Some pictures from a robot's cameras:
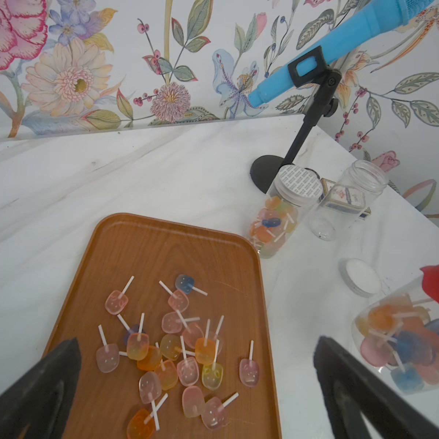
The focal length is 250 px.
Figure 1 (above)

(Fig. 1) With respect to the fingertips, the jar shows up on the right side of the frame.
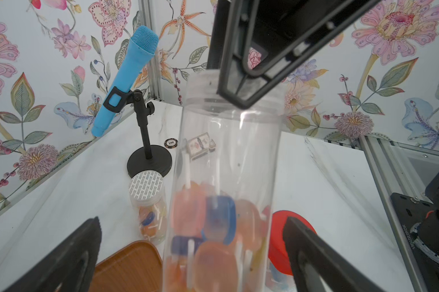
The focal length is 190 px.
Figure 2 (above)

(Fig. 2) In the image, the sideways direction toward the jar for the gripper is left.
